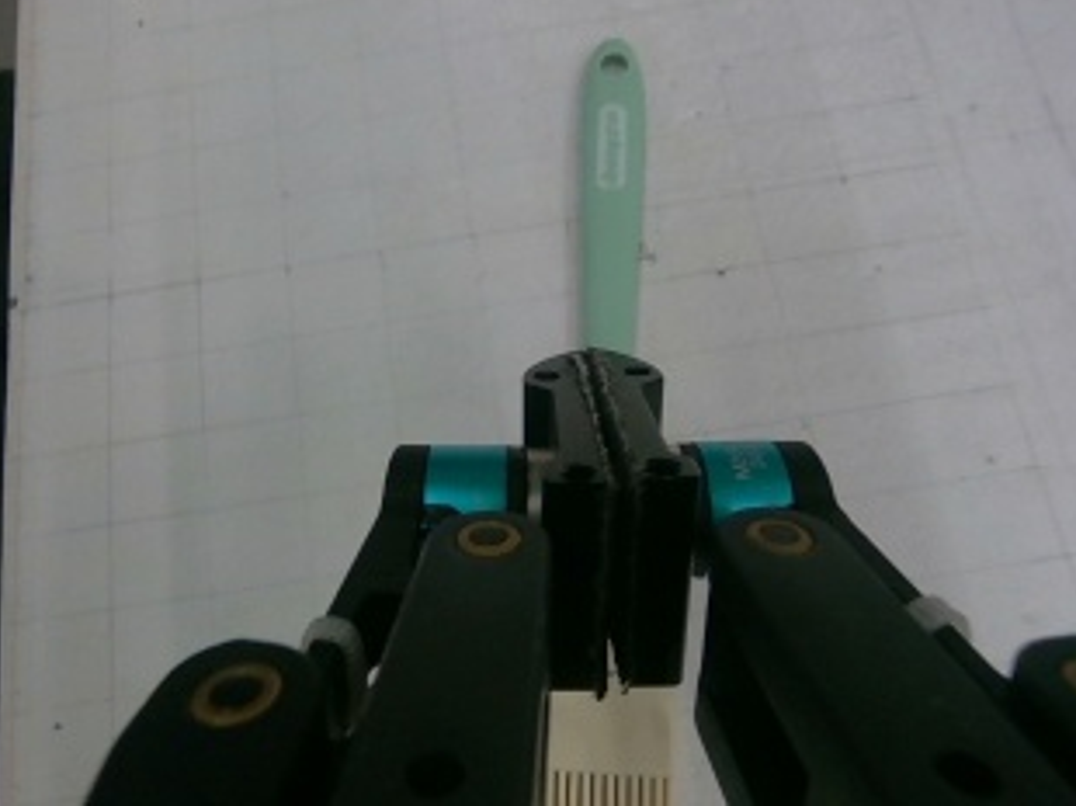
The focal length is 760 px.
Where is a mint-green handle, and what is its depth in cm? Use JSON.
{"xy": [612, 147], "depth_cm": 18.9}
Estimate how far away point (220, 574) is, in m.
0.174
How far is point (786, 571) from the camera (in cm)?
6.2
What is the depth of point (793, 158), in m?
0.192
